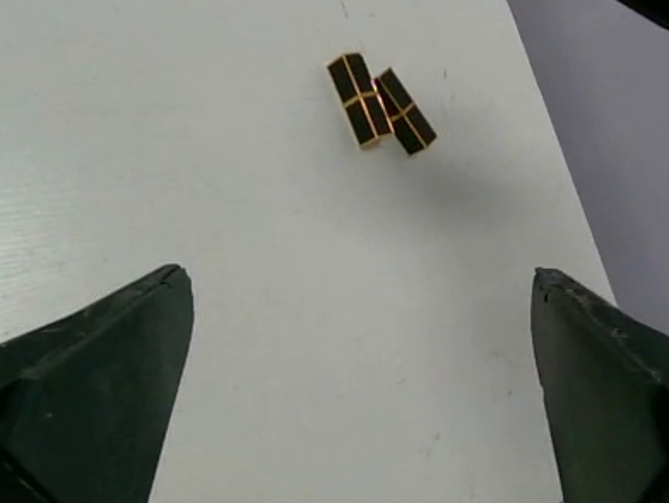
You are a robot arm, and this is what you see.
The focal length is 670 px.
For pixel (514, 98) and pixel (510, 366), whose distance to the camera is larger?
Pixel (514, 98).

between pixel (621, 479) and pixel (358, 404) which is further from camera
Pixel (358, 404).

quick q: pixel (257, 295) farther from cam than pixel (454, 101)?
No.

